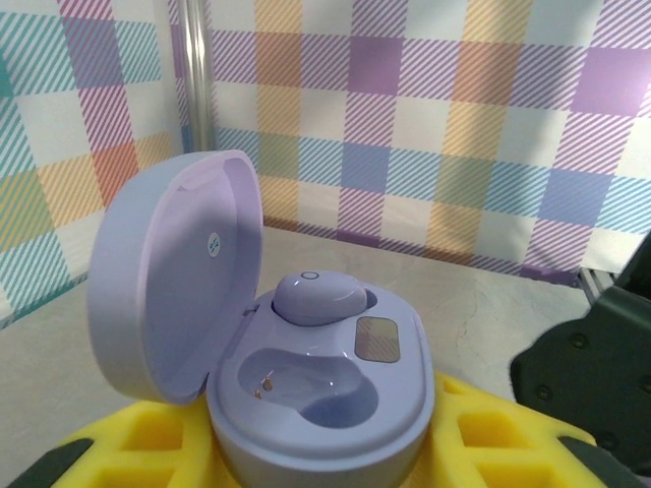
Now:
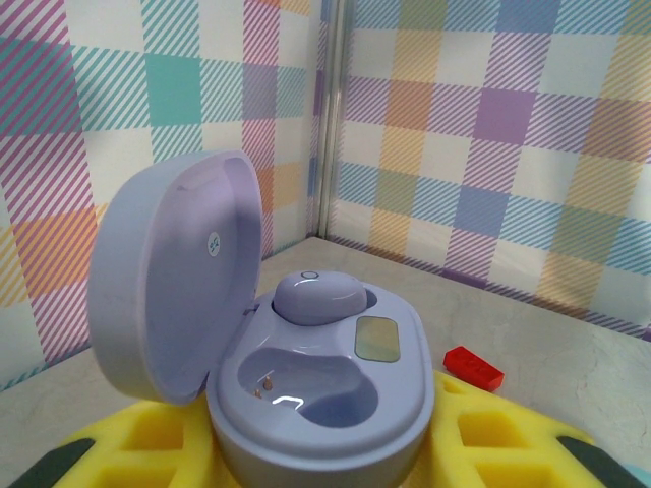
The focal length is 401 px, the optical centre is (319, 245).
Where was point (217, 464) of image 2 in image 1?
on the gripper
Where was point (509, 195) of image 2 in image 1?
[390, 149]
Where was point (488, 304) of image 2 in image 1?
[378, 262]
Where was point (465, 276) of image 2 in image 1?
[358, 235]
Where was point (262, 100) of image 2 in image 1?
[101, 62]
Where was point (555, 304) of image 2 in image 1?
[443, 253]
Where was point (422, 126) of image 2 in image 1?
[296, 82]
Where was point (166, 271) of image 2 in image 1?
on the gripper
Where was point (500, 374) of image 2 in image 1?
hidden
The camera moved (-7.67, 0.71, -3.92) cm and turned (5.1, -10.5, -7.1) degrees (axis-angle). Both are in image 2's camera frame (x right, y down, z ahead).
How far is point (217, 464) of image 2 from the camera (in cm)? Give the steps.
In image 1: it moves with the camera, so can't triangulate
Depth ≈ 6.1 cm
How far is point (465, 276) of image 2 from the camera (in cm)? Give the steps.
In image 1: (358, 235)
Lens distortion: small
Without the rotation = (358, 235) rotated by (-5.1, 10.5, 7.1) degrees = (433, 281)
Parallax in x = 433 - 465 = -32 px
Pixels from centre = 433 - 319 = 114 px
Depth = (focal length * move right - pixels from centre * move ahead) / parallax = (401 * (-7.67) - 114 * (-3.92)) / (-32) = (-3075.67 - (-446.88)) / (-32) = -2628.79 / (-32) = 82.1 cm
